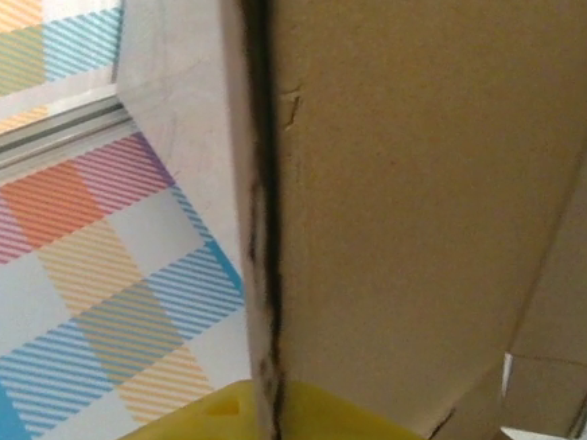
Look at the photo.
* **line length the surface at (15, 112) to the surface at (222, 285) (centimeters):** 30.1
* **farther from viewpoint the surface at (31, 341) vs the surface at (125, 121):** surface at (125, 121)
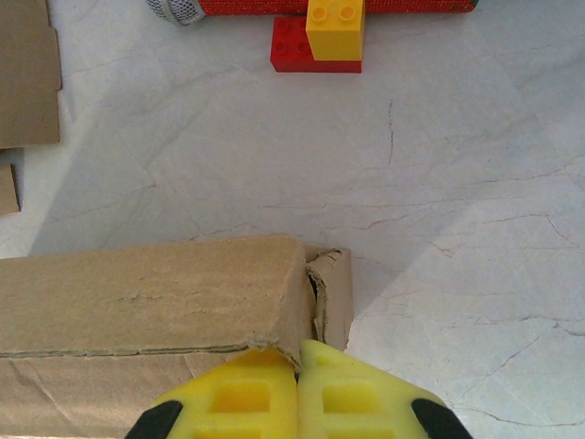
* **line length the surface at (382, 365) to the surface at (19, 157) (centimeters):** 34.8
* **farther from viewpoint the surface at (382, 365) vs the surface at (32, 112):** surface at (32, 112)
